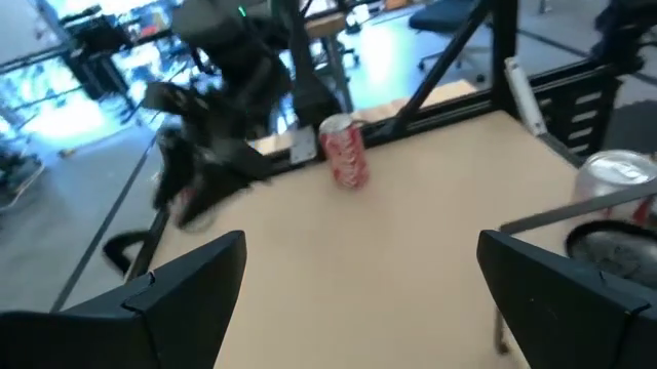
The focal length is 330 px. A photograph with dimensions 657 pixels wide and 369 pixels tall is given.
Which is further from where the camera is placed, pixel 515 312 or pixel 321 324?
pixel 321 324

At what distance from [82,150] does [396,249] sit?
4.903 m

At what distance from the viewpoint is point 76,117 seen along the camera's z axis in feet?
14.403

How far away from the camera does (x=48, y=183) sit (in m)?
3.534

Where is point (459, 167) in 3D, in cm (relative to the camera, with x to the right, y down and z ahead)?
(22.9, -3.7, 59.4)

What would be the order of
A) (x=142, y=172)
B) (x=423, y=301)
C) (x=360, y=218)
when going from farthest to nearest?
1. (x=142, y=172)
2. (x=360, y=218)
3. (x=423, y=301)

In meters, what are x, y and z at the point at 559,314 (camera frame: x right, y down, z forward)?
(0.051, 0.028, 0.073)

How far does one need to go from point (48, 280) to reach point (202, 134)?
261.1 centimetres

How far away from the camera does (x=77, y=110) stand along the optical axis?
4.331 metres

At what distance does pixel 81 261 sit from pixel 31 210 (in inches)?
58.61

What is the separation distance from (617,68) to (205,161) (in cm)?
80.8

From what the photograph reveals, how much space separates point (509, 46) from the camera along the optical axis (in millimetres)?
608

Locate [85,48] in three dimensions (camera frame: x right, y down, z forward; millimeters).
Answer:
(-2961, -1685, 3959)

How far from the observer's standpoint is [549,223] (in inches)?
8.85

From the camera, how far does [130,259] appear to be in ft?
2.056

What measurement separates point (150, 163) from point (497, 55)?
3.362 meters

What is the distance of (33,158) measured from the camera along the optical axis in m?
3.961

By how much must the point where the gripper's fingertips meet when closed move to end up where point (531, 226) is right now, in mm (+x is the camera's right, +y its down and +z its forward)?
(127, 7, 117)

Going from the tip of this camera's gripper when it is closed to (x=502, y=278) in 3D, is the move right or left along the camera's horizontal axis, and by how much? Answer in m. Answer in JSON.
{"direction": "right", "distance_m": 0.038}

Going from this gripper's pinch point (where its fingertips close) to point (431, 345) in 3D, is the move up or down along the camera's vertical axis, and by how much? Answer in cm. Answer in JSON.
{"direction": "down", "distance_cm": 15.9}

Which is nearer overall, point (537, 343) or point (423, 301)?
point (537, 343)

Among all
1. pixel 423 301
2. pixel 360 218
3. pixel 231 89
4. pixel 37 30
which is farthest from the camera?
pixel 37 30

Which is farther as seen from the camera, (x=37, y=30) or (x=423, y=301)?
(x=37, y=30)

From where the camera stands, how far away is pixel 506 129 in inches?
25.42

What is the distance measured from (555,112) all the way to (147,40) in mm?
4660

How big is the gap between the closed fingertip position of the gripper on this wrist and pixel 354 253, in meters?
0.404

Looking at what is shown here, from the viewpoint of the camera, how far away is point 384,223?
1.757 feet
